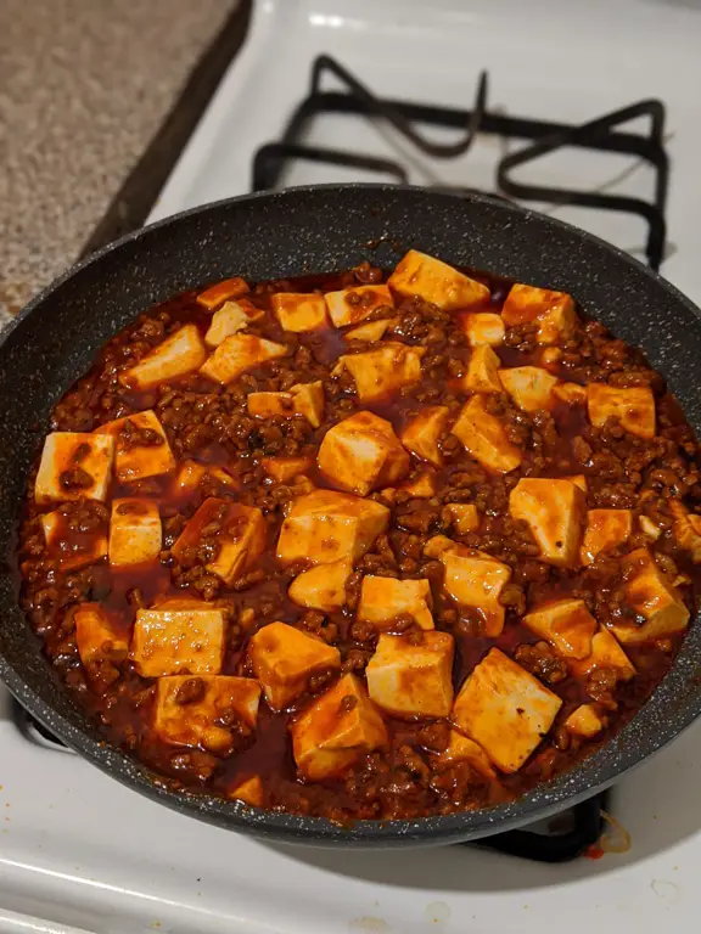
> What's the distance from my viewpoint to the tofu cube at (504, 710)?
About 524 millimetres from the camera.
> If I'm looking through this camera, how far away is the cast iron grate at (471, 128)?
732 millimetres or so.
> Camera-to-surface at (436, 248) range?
671 millimetres or so.
